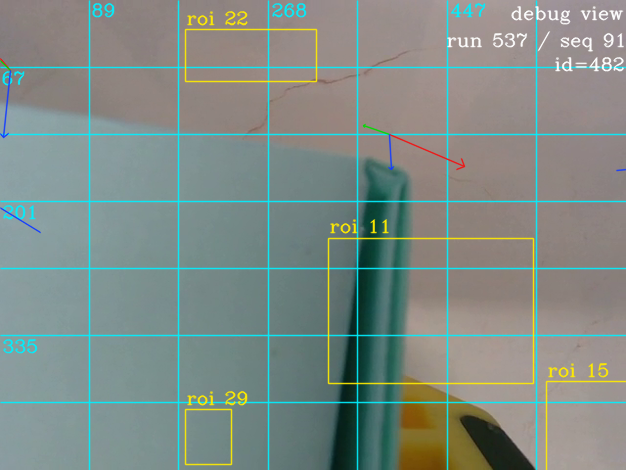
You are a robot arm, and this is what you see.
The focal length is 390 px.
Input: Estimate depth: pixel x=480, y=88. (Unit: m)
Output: 0.181
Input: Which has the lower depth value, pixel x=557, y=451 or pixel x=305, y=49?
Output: pixel x=557, y=451
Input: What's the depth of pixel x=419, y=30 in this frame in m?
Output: 0.189
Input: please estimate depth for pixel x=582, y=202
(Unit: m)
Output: 0.168
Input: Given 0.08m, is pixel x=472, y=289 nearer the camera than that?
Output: No.
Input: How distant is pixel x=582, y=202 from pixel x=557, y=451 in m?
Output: 0.104
